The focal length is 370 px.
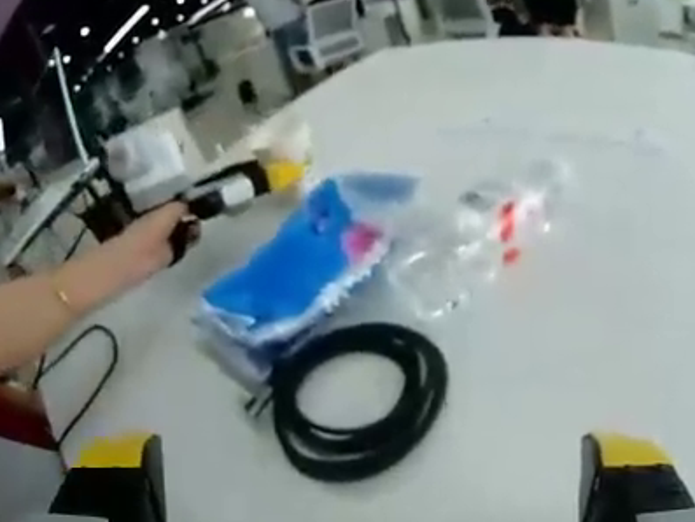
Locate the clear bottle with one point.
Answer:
(475, 237)

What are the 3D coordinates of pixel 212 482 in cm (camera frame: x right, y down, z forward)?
(-9.1, 14.4, 20.1)

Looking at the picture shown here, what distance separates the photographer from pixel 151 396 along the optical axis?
0.278 meters

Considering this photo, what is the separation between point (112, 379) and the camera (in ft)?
1.027

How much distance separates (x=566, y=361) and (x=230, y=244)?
1.170 ft

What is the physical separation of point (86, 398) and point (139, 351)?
0.290 feet

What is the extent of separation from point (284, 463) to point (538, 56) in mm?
804

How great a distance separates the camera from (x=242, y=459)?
0.209 metres

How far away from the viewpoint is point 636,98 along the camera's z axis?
0.379 meters

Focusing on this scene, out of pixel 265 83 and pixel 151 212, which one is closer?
pixel 151 212

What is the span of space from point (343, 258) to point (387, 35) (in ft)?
11.869

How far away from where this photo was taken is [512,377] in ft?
0.628

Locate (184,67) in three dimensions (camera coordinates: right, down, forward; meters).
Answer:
(-2.377, -2.810, 4.493)

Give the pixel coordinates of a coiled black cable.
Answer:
(361, 396)

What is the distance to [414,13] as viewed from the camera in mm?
3173

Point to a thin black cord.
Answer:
(112,340)

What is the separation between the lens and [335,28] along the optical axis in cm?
253.1

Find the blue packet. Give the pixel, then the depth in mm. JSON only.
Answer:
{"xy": [308, 268], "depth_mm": 274}

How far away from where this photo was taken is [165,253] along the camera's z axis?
0.333 meters

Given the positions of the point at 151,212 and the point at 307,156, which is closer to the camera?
the point at 151,212
